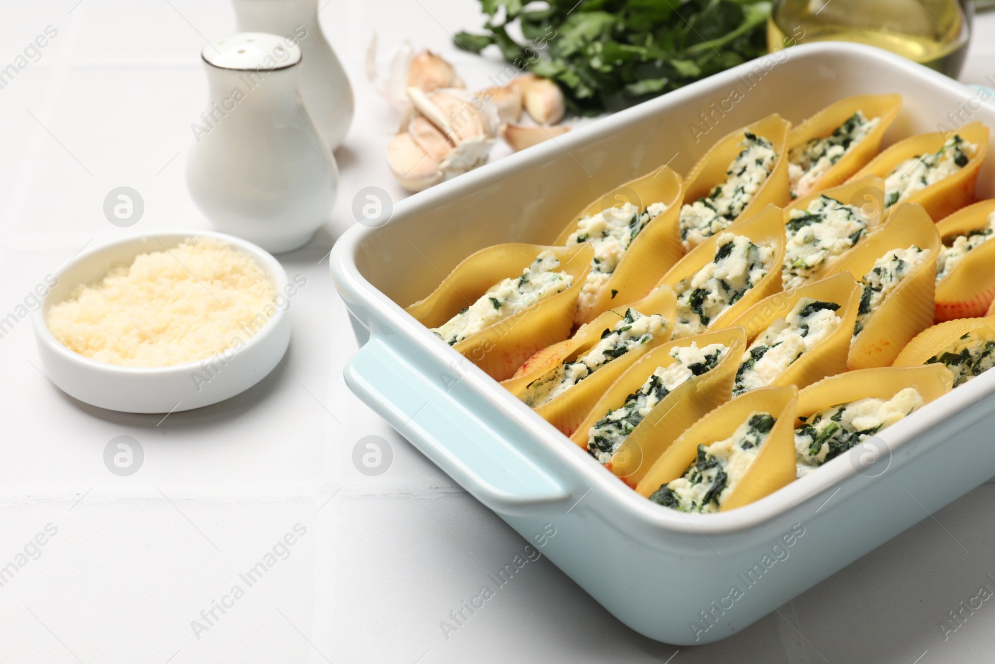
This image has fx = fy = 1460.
As for the conchiglie pasta at (513, 305) and the white ceramic salt shaker at (259, 146), the farther away is the white ceramic salt shaker.
The 3D distance between the baking dish handle at (450, 432) and the white ceramic salt shaker at (259, 146) comes to 20 cm.
The 3D distance between the grated parmesan cheese at (166, 307) and the small white bowl at (161, 378) comes to 4 cm.
Along the camera's viewing axis, the baking dish handle at (450, 432) is 44 cm out.
The distance from the camera to the small white bowl at (161, 378) is 52 cm.
The spot at pixel (252, 422) is at a depth of 54 cm.
Measured from the camera, the grated parmesan cheese at (166, 307) is 55 cm away.
